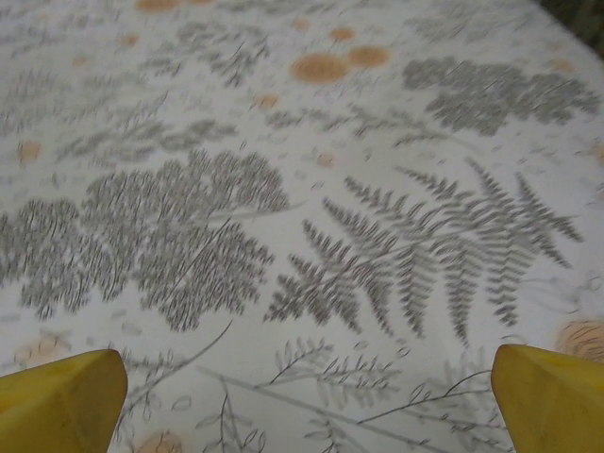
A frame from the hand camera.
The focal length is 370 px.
The camera is separated from the spot at (x=313, y=420) by 0.132 metres.
Between the spot at (x=112, y=260) and the spot at (x=214, y=347), the more distant from the lens is the spot at (x=112, y=260).
The depth of the spot at (x=226, y=405) is 0.135 metres.
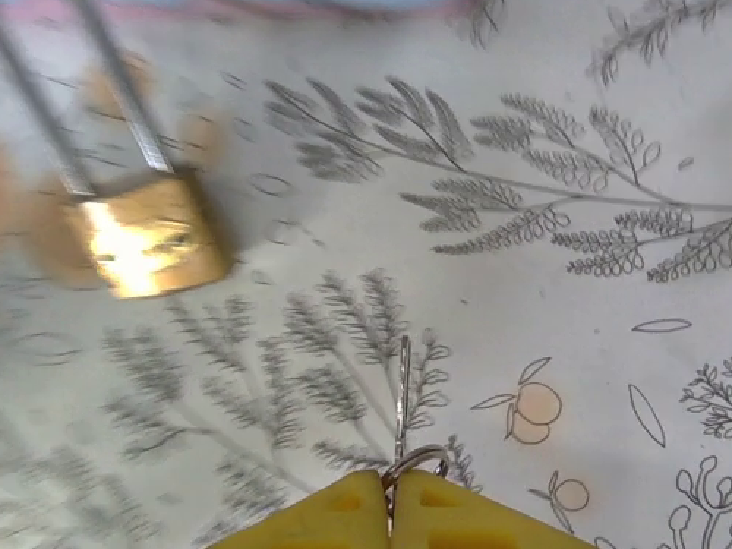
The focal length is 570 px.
The camera is separated from the spot at (x=529, y=230) by 0.121 metres.
Between the spot at (x=59, y=53) and the spot at (x=492, y=470), the more distant from the lens is the spot at (x=59, y=53).
The depth of the spot at (x=328, y=22) is 0.132 metres.
